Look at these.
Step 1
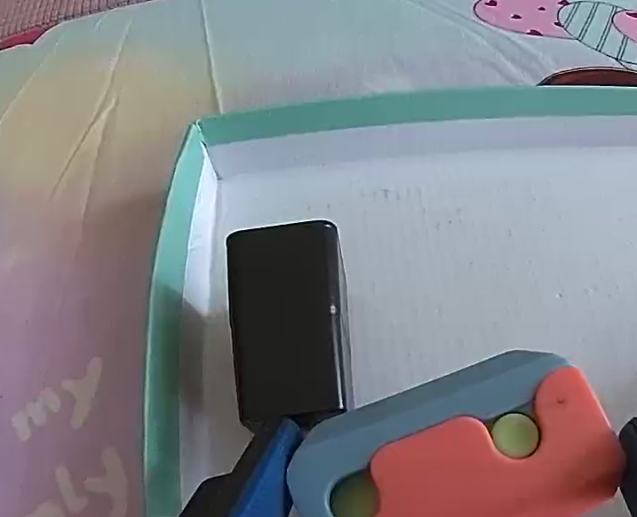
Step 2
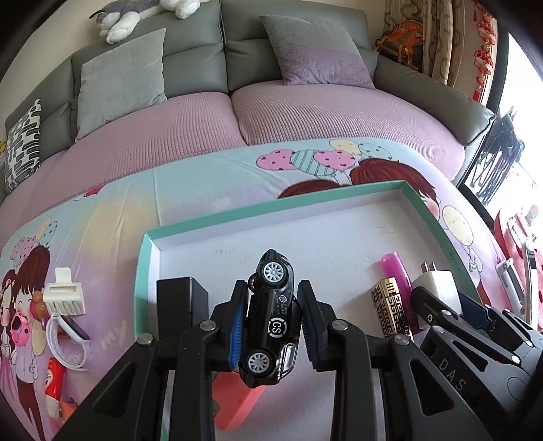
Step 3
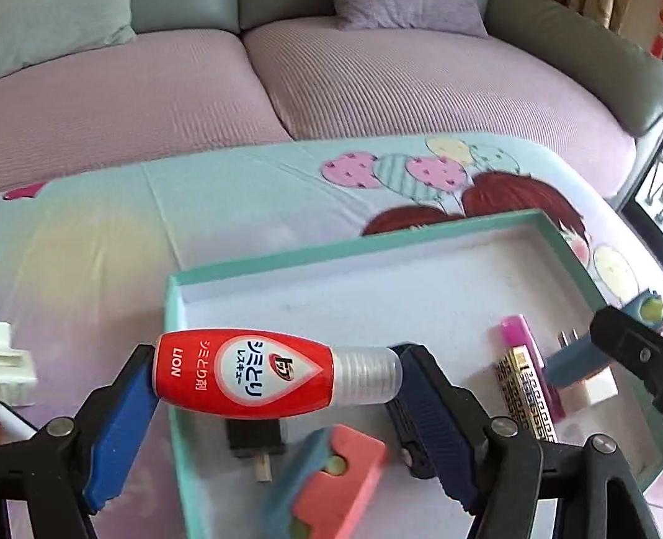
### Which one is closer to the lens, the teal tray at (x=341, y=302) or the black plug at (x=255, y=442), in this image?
The black plug

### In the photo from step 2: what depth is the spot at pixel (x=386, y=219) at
About 8.2 in

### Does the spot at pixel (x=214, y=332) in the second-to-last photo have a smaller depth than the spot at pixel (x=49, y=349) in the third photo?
Yes

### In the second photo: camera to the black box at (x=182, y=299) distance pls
About 4.9 in

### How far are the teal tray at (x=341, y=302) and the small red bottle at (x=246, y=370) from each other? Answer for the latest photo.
About 5.8 in

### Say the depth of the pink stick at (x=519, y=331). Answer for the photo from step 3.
About 9.3 in

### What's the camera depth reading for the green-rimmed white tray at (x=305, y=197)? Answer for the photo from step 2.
About 7.6 in

